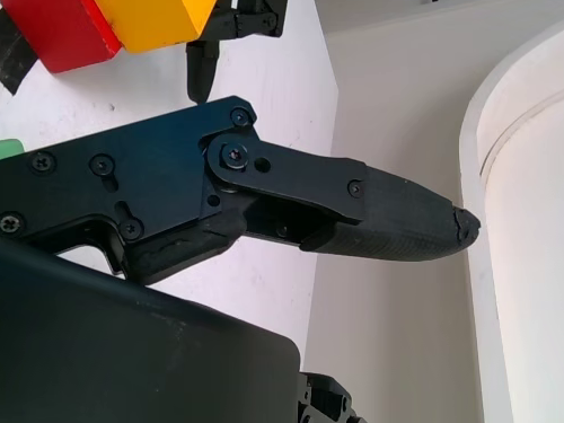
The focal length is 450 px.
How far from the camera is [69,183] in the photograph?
75 mm

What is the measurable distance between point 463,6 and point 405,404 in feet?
3.063

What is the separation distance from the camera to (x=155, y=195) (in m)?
0.081

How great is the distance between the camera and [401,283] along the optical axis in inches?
29.39

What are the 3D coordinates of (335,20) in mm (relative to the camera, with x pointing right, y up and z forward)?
(137, 491, 1168)

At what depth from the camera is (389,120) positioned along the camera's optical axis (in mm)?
951

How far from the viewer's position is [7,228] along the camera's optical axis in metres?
0.069

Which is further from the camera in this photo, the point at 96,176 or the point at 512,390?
the point at 512,390

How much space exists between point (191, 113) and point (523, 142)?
39.37 inches

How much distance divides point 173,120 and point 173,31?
16.6 cm

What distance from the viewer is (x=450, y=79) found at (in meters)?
0.980

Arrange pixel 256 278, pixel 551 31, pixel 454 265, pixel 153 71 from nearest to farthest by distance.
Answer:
1. pixel 153 71
2. pixel 256 278
3. pixel 454 265
4. pixel 551 31

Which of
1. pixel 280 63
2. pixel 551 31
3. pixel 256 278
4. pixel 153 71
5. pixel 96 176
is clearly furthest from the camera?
pixel 551 31

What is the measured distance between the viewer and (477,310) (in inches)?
25.27

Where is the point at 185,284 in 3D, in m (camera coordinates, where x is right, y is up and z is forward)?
(-0.084, -0.064, 0.380)

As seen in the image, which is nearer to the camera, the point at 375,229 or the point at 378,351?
the point at 375,229

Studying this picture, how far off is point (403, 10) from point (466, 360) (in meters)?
0.863

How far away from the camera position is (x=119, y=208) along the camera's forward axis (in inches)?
3.12

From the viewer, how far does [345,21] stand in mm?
1157

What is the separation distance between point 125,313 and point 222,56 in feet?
1.476

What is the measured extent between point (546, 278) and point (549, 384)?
0.180 m

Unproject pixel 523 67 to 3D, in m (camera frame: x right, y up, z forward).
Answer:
(0.487, 0.290, 0.919)
